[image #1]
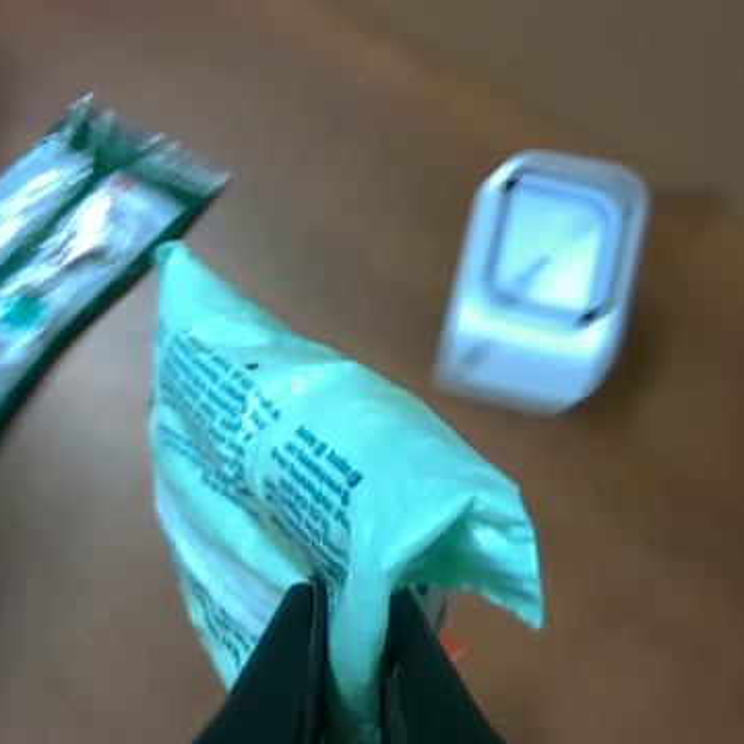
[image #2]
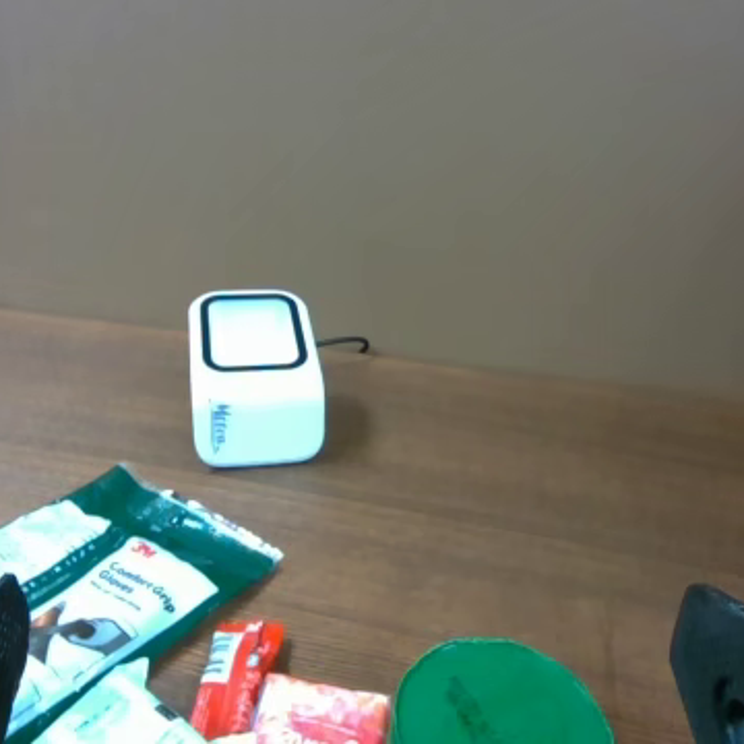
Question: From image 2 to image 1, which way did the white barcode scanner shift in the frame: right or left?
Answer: right

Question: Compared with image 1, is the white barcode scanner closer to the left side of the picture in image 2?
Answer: yes

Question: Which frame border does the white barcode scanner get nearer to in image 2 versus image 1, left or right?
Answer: left

